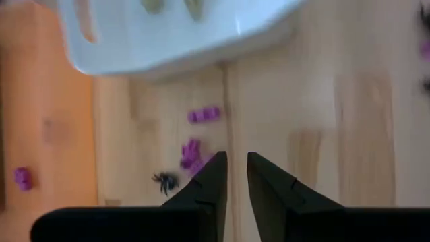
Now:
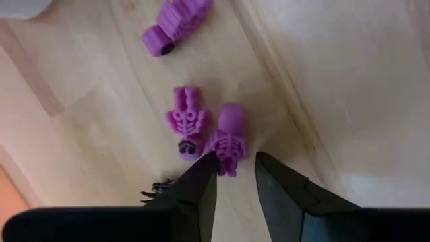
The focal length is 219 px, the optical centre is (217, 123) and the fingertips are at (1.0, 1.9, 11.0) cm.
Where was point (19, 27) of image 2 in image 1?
[143, 83]
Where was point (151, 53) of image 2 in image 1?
[187, 121]
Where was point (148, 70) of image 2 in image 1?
[183, 126]
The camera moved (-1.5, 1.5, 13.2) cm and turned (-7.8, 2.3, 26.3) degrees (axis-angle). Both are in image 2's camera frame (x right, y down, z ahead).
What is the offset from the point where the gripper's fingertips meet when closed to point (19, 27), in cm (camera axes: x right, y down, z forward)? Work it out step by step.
In image 1: (143, 83)
Lens distortion: small
Corrected for the turn = (143, 83) rotated by (7.8, -2.3, -26.3) degrees = (114, 93)
Disparity in x = 114 − 19 = 95 px
Pixels from centre = 114 − 217 = -103 px
Depth = (focal length × move right − pixels from centre × move ahead) ÷ disparity = (219 × (-1.5) − (-103) × 13.2) ÷ 95 = (-328.5 − (-1359.6)) ÷ 95 = 1031.1 ÷ 95 = 10.9 cm
Right of the camera ≈ -10.0 cm
Down from the camera ≈ -4.8 cm
From the fingertips = (right, down, depth) − fingertips = (-10.0, -4.8, 10.9) − (1.0, 1.9, 11.0) = (-11.0, -6.7, -0.1) cm
Would closing now pinch that exact spot? no
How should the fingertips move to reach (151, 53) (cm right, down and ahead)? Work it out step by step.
In image 1: (187, 121)
Lens distortion: small
Corrected for the turn = (187, 121) rotated by (7.8, -2.3, -26.3) degrees = (174, 108)
Disparity in y = 108 − 53 = 55 px
Pixels from centre = 108 − 123 = -15 px
Depth = (focal length × move down − pixels from centre × move ahead) ÷ disparity = (219 × 1.5 − (-15) × 13.2) ÷ 55 = (328.5 − (-198)) ÷ 55 = 526.5 ÷ 55 = 9.6 cm
Right of the camera = (x − centre x) × depth ÷ focal length = (151 − 217) × 9.6 ÷ 219 = -2.9 cm
Down from the camera = (y − centre y) × depth ÷ focal length = (53 − 123) × 9.6 ÷ 219 = -3.1 cm
From the fingertips = (right, down, depth) − fingertips = (-2.9, -3.1, 9.6) − (1.0, 1.9, 11.0) = (-3.9, -5.0, -1.4) cm
Would closing now pinch that exact spot? no
